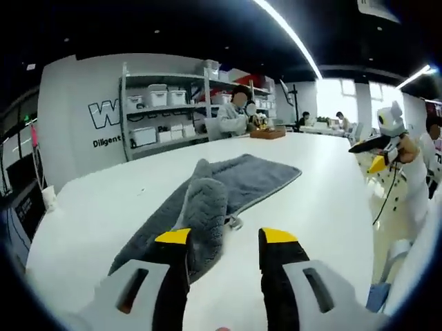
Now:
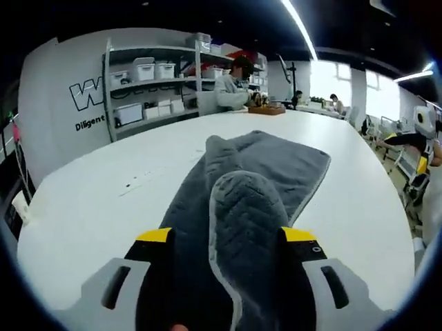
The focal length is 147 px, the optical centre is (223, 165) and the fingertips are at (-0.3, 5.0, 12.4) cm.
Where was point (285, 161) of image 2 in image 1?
[255, 176]
